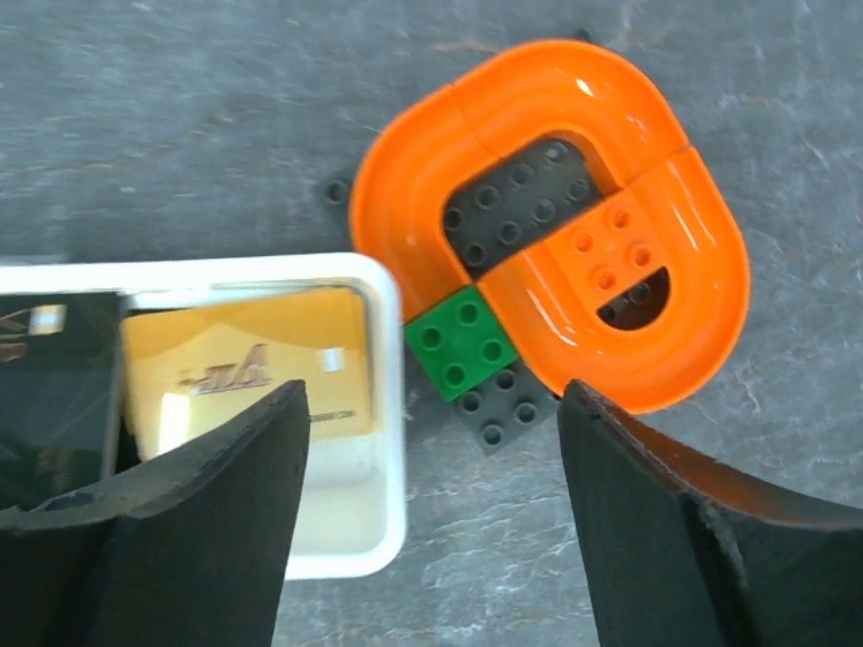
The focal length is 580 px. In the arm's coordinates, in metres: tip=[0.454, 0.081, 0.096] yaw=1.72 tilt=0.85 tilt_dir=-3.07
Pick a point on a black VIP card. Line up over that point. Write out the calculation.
Black VIP card: pixel (35, 434)
Spot straight below the gripper: (419, 365)
Offset right in the image ≈ -0.137 m
Offset up in the image ≈ -0.024 m
Image right, in the arm's axes = (cos(yaw), sin(yaw)) = (cos(1.72), sin(1.72)) = (-0.149, 0.989)
Image up, in the arm's axes = (-sin(yaw), cos(yaw)) = (-0.989, -0.149)
Move = offset right * image right + offset up * image up = -0.137 * (-0.149, 0.989) + (-0.024) * (-0.989, -0.149) = (0.044, -0.132) m
New position = tip + move = (0.454, 0.081) + (0.044, -0.132) = (0.498, -0.051) m
Distance to move = sqrt(0.044^2 + (-0.132)^2) = 0.139 m
Already lined up (within 0.02 m)? 0.139 >= 0.02, so no
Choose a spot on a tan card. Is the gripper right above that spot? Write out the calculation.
Tan card: pixel (209, 356)
Spot straight below the gripper: (419, 365)
Offset right in the image ≈ -0.076 m
Offset up in the image ≈ 0.003 m
Image right, in the arm's axes = (cos(yaw), sin(yaw)) = (cos(1.72), sin(1.72)) = (-0.149, 0.989)
Image up, in the arm's axes = (-sin(yaw), cos(yaw)) = (-0.989, -0.149)
Move = offset right * image right + offset up * image up = -0.076 * (-0.149, 0.989) + 0.003 * (-0.989, -0.149) = (0.008, -0.076) m
New position = tip + move = (0.454, 0.081) + (0.008, -0.076) = (0.462, 0.005) m
Distance to move = sqrt(0.008^2 + (-0.076)^2) = 0.076 m
Lined up (within 0.02 m)? 0.076 >= 0.02, so no
